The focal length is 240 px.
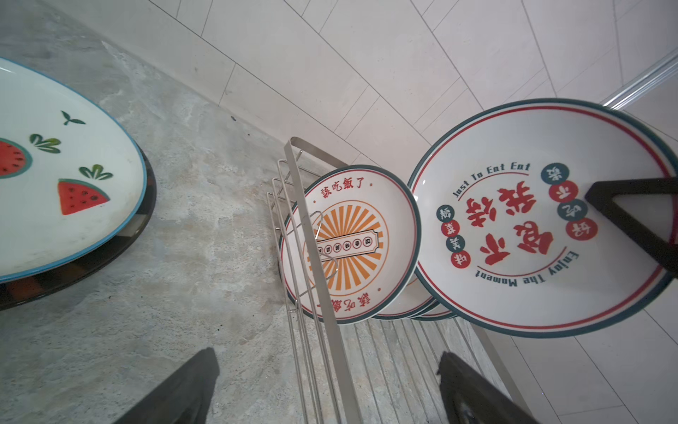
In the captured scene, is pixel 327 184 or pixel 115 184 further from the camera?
pixel 327 184

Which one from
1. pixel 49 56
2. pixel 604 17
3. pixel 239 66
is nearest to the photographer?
pixel 49 56

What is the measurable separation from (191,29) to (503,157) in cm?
48.8

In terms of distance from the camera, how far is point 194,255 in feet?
0.85

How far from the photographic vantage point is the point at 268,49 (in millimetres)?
428

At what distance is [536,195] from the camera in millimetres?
221

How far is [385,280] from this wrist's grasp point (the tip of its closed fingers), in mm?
153

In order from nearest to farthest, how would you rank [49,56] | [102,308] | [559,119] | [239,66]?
[102,308], [559,119], [49,56], [239,66]

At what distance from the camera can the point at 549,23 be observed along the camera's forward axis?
0.47 meters

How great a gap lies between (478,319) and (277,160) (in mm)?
401

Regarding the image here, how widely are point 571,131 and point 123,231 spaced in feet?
1.29

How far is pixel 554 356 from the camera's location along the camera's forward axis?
58.7 cm

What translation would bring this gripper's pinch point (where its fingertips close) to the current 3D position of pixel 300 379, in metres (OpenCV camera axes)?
(-0.028, 0.104, 0.163)

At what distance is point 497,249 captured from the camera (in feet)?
0.77

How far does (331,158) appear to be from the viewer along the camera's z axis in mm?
366

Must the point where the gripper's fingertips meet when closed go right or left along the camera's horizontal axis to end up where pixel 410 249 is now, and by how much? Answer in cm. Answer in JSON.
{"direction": "right", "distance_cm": 8.1}

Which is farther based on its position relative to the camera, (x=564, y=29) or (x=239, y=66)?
(x=564, y=29)

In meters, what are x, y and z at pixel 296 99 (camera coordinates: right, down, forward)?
(-0.065, -0.249, 0.499)

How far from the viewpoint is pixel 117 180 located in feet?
0.75

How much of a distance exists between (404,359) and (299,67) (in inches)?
20.71

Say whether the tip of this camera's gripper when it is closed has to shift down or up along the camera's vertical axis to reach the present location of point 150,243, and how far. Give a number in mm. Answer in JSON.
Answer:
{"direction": "up", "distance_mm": 35}

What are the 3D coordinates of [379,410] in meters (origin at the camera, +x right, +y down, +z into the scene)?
(0.067, 0.218, 0.299)

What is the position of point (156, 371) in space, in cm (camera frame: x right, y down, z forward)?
(-13.4, 10.7, 18.6)

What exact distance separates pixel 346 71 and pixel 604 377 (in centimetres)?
83.4

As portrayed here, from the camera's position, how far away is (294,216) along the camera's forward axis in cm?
32.2

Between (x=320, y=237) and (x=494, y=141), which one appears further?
(x=320, y=237)

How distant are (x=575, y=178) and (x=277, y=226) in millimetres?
337
